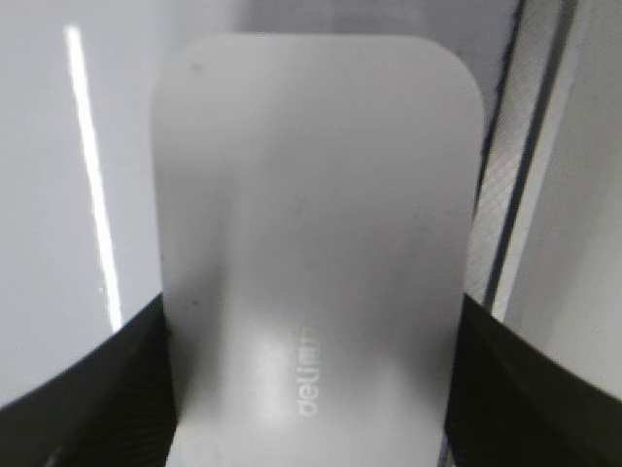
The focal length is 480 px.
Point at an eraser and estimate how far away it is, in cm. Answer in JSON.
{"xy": [317, 242], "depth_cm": 9.7}
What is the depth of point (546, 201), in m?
0.155
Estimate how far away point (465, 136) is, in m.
0.090
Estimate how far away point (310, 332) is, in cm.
10.2
